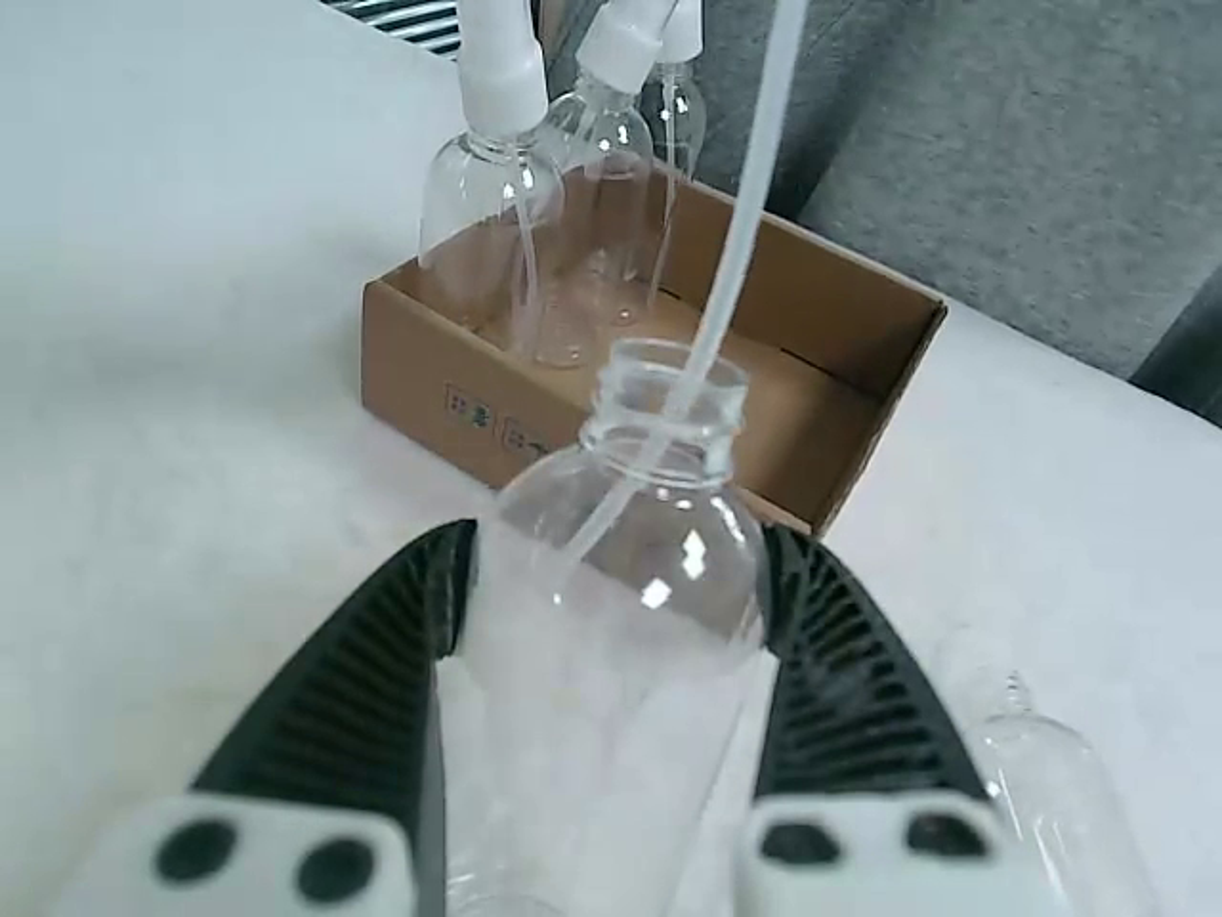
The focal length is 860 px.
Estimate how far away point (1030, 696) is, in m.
0.28
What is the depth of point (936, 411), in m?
0.40
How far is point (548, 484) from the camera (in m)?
0.13
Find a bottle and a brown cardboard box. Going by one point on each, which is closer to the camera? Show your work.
Bottle: pixel (493, 190), depth: about 25.0 cm
Brown cardboard box: pixel (829, 335), depth: about 36.4 cm
Comparison: 25.0 < 36.4
Closer to the camera: bottle
